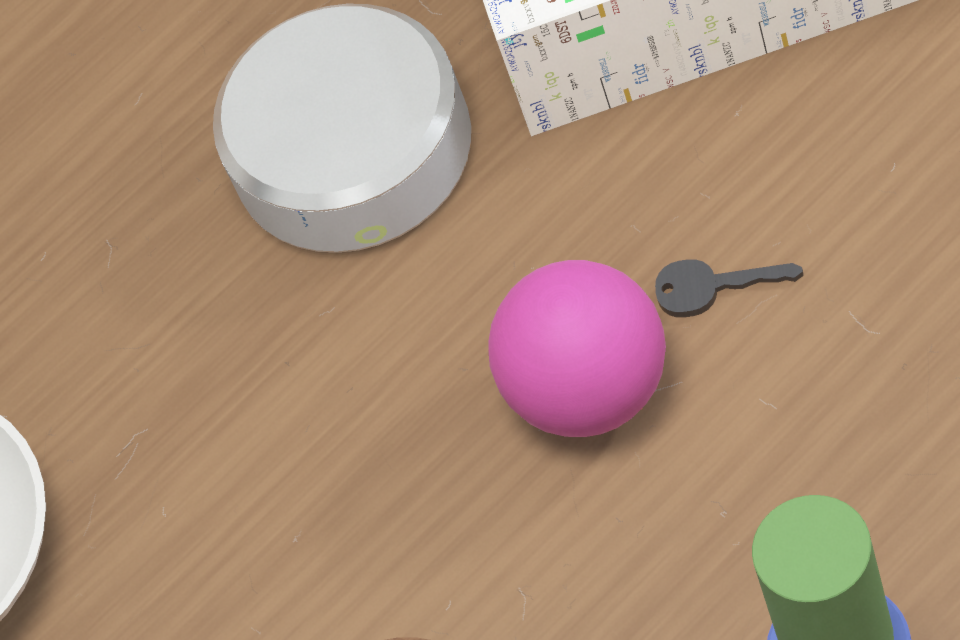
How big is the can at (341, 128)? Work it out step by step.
Actual size ≈ 8.3 cm
Endpoints: (228, 174), (457, 82)
Size in the image = √((457 - 228)² + (174 - 82)²) = 247 px
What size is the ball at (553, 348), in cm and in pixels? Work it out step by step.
Actual size ≈ 5.6 cm
Endpoints: (488, 348), (665, 348)
Size in the image = 665 - 488 = 177 px
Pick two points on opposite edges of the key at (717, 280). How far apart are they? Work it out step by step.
Actual size ≈ 4.3 cm
Endpoints: (656, 295), (783, 264)
Size in the image = √((783 - 656)² + (295 - 264)²) = 131 px
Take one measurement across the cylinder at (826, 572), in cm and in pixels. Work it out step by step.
Actual size ≈ 3.1 cm
Endpoints: (762, 589), (875, 560)
Size in the image = √((875 - 762)² + (589 - 560)²) = 117 px
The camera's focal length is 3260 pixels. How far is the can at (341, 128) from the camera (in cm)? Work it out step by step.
Distance = focal length × actual size / size in the image = 3260 × 8.3 / 247 = 109.5 cm
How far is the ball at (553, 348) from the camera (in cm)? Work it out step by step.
Distance = focal length × actual size / size in the image = 3260 × 5.6 / 177 = 103.1 cm
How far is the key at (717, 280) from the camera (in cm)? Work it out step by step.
Distance = focal length × actual size / size in the image = 3260 × 4.3 / 131 = 107.0 cm
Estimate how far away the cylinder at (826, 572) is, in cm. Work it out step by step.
Distance = focal length × actual size / size in the image = 3260 × 3.1 / 117 = 86.4 cm
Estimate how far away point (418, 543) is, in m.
1.052
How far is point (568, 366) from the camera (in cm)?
101.5
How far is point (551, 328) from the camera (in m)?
1.017
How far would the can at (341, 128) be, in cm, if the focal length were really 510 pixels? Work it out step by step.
Distance = focal length × actual size / size in the image = 510 × 8.3 / 247 = 17.1 cm
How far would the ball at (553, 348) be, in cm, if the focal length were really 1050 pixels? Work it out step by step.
Distance = focal length × actual size / size in the image = 1050 × 5.6 / 177 = 33.2 cm
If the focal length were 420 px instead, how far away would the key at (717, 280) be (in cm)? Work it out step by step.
Distance = focal length × actual size / size in the image = 420 × 4.3 / 131 = 13.8 cm
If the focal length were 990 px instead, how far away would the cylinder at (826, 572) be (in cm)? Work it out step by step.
Distance = focal length × actual size / size in the image = 990 × 3.1 / 117 = 26.2 cm
